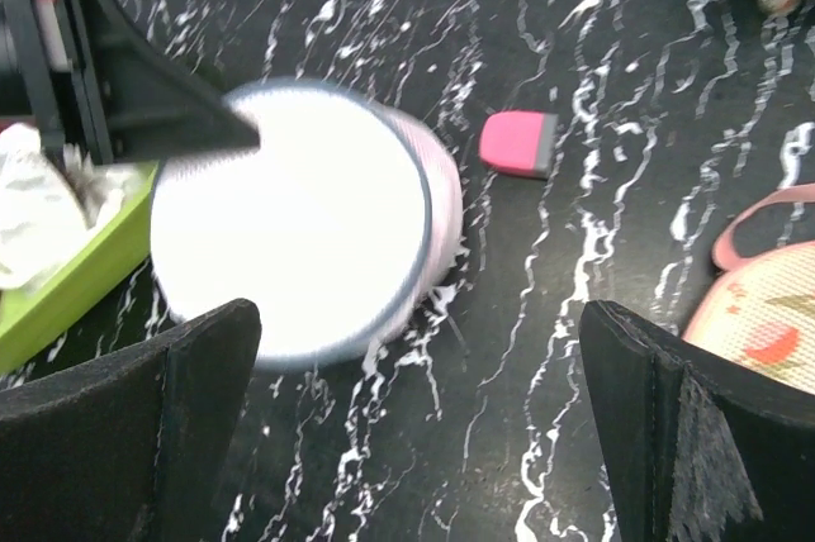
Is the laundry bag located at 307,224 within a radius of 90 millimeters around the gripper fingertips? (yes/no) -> no
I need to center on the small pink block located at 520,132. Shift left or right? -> right
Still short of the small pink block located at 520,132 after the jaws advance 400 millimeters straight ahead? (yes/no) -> no
